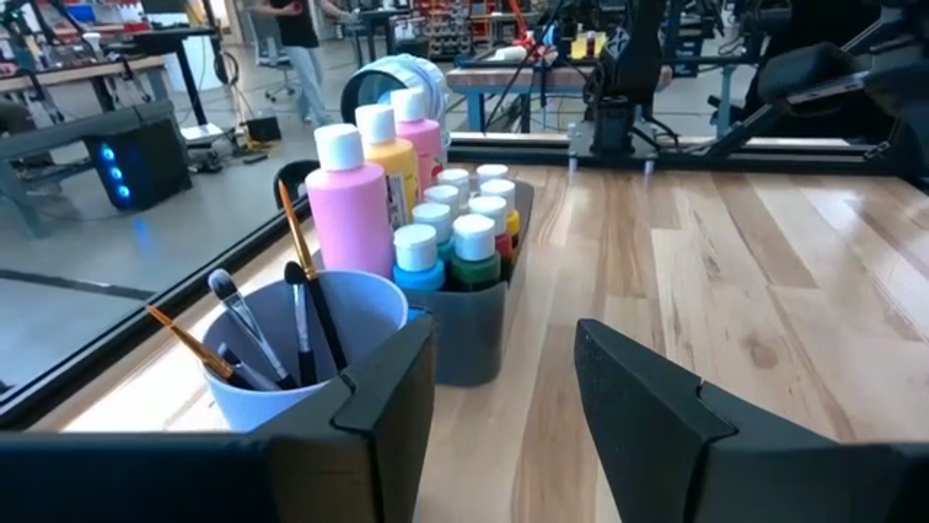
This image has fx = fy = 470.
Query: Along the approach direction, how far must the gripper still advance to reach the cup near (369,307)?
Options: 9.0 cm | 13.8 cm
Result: 9.0 cm
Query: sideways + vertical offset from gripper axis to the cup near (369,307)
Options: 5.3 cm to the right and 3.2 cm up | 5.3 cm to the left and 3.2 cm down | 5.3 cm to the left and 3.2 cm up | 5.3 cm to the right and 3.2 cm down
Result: 5.3 cm to the left and 3.2 cm down
